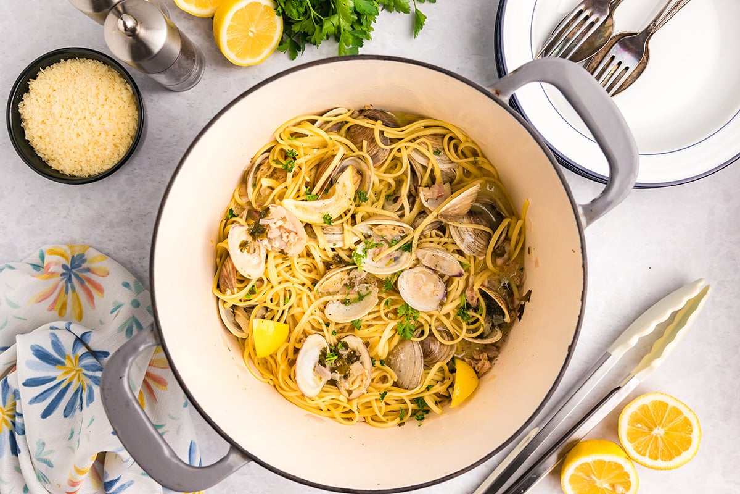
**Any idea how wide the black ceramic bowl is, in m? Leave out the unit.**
0.099

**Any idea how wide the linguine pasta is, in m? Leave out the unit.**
0.236

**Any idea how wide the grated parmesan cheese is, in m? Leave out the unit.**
0.087

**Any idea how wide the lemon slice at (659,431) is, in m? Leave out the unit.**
0.059

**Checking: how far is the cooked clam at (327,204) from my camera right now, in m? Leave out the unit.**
0.562

